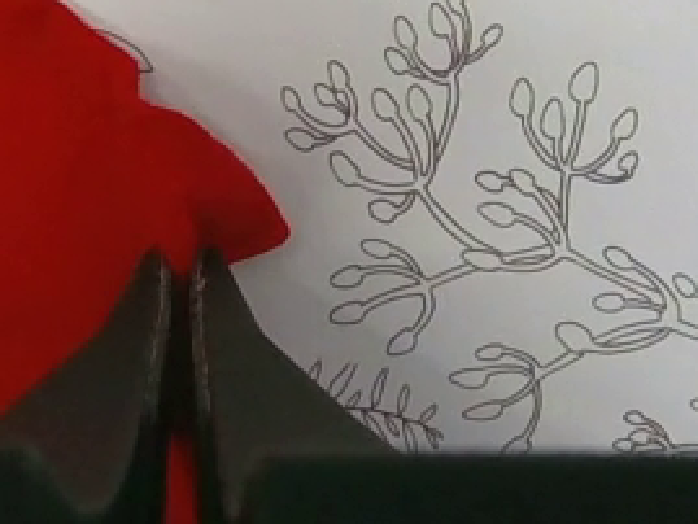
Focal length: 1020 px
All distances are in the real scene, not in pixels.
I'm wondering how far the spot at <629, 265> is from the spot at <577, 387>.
0.8 inches
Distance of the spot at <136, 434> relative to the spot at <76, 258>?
2.8 inches
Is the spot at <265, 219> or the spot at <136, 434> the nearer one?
The spot at <136, 434>
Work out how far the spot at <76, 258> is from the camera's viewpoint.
5.9 inches
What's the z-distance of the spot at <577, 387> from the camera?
6.4 inches
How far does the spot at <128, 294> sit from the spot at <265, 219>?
1.4 inches
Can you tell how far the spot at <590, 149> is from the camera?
6.2 inches
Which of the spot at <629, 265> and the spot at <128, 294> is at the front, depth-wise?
The spot at <128, 294>
